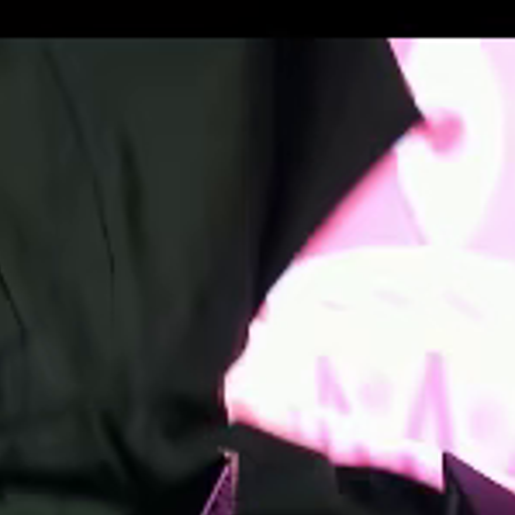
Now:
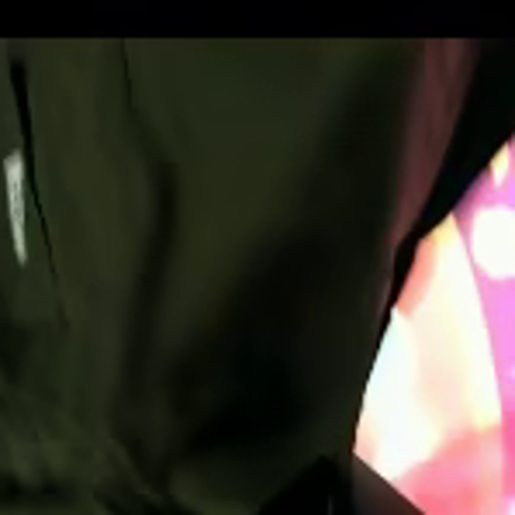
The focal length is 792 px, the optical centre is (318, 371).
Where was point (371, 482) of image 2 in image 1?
on the gripper
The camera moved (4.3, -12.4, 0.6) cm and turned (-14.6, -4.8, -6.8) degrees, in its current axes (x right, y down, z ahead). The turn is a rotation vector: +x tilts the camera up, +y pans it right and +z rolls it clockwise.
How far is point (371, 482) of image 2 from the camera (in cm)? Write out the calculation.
Match in image 1: it moves with the camera, so can't triangulate
Depth ~ 17.5 cm
